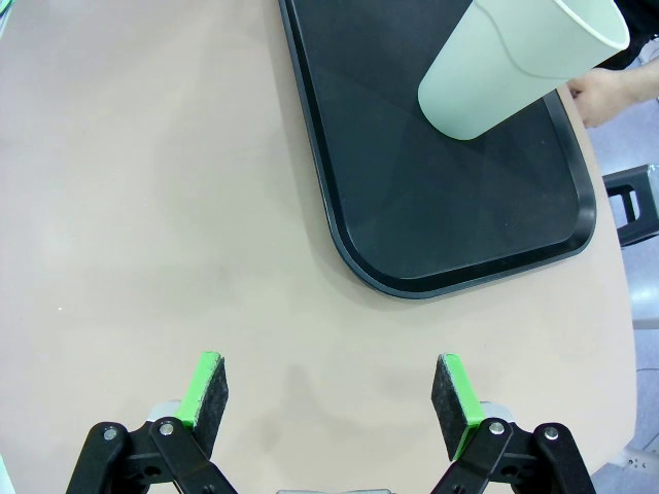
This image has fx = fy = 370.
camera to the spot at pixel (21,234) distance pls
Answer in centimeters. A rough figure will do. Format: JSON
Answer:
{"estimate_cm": 21}
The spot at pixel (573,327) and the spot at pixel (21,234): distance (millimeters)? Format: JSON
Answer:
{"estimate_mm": 466}
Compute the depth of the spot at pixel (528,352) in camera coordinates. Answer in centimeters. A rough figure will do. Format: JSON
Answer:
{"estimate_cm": 27}
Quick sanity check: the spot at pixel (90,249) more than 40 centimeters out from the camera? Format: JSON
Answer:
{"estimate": false}
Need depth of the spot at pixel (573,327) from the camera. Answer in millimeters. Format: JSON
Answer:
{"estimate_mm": 285}
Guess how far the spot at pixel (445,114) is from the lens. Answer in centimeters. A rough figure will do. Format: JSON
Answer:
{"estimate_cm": 26}
